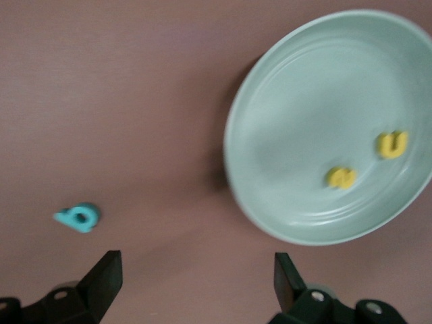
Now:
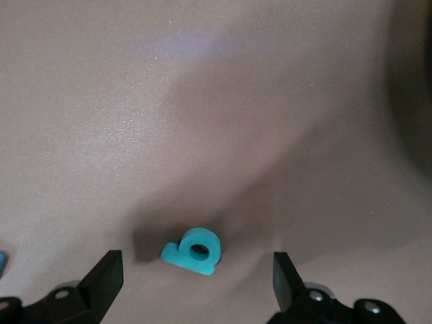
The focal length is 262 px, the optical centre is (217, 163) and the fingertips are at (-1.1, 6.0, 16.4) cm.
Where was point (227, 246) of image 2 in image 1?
[103, 215]
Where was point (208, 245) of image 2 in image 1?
[89, 215]
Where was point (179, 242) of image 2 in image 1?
[67, 209]
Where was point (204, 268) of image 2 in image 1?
[82, 228]
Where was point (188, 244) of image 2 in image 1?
[74, 212]
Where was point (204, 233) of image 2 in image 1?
[87, 208]
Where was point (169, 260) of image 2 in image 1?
[58, 220]
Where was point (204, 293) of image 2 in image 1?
[80, 243]
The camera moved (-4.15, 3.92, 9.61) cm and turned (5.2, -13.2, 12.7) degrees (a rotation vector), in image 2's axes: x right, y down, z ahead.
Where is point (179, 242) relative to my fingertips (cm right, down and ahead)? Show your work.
Match in image 1: (67, 209)
Lens distortion: small, but the point shifts too little to triangulate reliably
Depth by eye ~ 15.5 cm
Right of the camera = (x - centre x) * depth / focal length = (179 - 217) * 15.5 / 262 = -2.2 cm
Down from the camera = (y - centre y) * depth / focal length = (242 - 163) * 15.5 / 262 = 4.7 cm
Offset = (right, down, depth) - fingertips = (-2.2, 4.7, 15.5) - (-1.1, 6.0, 16.4) = (-1.1, -1.3, -0.9) cm
Would the fingertips close on that exact spot? maybe
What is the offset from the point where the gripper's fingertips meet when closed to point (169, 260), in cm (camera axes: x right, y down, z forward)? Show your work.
Match in image 1: (58, 220)
Lens distortion: small, but the point shifts too little to triangulate reliably
Depth by eye ~ 15.0 cm
Right of the camera = (x - centre x) * depth / focal length = (169 - 217) * 15.0 / 262 = -2.7 cm
Down from the camera = (y - centre y) * depth / focal length = (260 - 163) * 15.0 / 262 = 5.6 cm
Offset = (right, down, depth) - fingertips = (-2.7, 5.6, 15.0) - (-1.1, 6.0, 16.4) = (-1.6, -0.4, -1.4) cm
Would the fingertips close on that exact spot? yes
